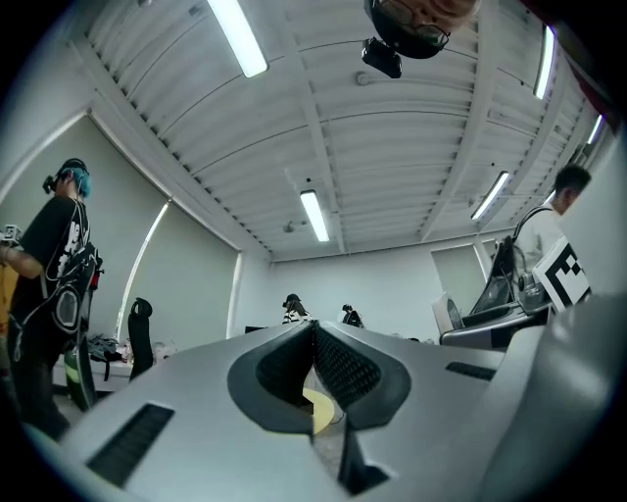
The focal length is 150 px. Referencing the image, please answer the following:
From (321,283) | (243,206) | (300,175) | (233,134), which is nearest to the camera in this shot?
(233,134)

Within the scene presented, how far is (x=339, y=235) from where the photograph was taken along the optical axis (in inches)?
124.96

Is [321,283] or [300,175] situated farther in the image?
[321,283]

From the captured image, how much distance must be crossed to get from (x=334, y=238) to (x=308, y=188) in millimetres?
1647

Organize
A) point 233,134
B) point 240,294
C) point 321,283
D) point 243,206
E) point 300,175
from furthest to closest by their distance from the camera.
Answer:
point 321,283 → point 240,294 → point 243,206 → point 300,175 → point 233,134

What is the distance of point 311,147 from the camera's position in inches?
66.57

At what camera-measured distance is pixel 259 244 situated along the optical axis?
3.753 m

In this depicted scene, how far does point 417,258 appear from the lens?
345.8cm

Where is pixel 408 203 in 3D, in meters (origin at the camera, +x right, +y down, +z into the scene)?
(1.817, -0.943, 2.534)

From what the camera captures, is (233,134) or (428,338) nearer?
(233,134)

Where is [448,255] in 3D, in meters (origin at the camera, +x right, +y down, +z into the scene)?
(3.670, 0.100, 3.266)

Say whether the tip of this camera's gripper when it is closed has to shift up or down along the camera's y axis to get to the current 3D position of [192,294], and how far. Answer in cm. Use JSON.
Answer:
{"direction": "down", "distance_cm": 68.3}

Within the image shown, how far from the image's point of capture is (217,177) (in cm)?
199.4

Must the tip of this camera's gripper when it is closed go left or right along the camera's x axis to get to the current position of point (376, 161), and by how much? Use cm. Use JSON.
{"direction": "right", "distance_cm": 87.9}

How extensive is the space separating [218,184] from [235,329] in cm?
281.5

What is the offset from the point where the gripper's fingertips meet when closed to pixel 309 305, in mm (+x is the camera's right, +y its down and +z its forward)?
(-151, 1310, 3518)

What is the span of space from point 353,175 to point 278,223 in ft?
5.828

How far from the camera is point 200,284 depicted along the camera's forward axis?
7.407 ft

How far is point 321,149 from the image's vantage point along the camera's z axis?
5.134 feet

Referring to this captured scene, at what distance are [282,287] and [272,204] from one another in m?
2.314

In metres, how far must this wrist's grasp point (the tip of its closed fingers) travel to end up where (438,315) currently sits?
0.148

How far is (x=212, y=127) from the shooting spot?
51.51 inches

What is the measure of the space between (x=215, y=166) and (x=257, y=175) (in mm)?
676

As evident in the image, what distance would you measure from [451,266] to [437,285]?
747mm

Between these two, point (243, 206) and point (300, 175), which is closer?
point (300, 175)

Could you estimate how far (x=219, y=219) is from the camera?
2580 millimetres

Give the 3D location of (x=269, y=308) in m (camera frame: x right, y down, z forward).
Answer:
(-1.214, 1.537, 3.781)
